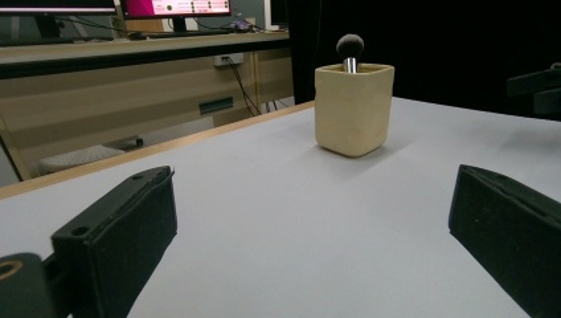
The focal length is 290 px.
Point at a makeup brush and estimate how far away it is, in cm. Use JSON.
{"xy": [351, 43], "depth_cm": 37.0}
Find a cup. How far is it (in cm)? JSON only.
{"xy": [353, 96], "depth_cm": 33.5}
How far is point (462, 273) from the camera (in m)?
0.20
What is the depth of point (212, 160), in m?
0.39
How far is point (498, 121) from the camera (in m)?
0.49
